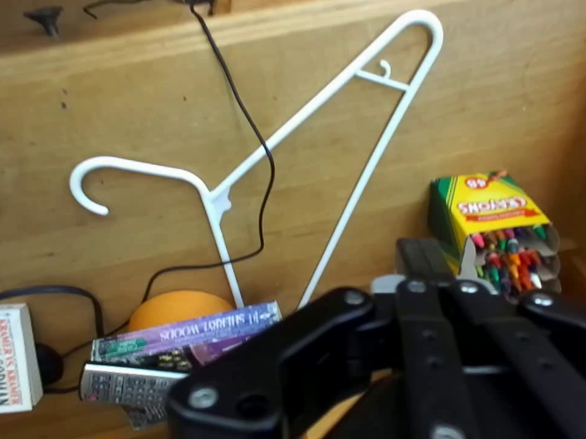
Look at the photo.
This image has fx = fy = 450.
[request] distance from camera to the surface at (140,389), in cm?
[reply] 41.2 cm
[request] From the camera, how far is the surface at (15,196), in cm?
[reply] 39.3 cm
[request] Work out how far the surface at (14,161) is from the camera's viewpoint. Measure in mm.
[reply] 375 mm
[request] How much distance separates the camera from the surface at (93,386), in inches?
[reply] 16.0 in
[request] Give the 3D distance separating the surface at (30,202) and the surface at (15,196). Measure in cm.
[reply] 1.1 cm
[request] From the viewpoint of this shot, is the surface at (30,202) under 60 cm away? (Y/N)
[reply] Y
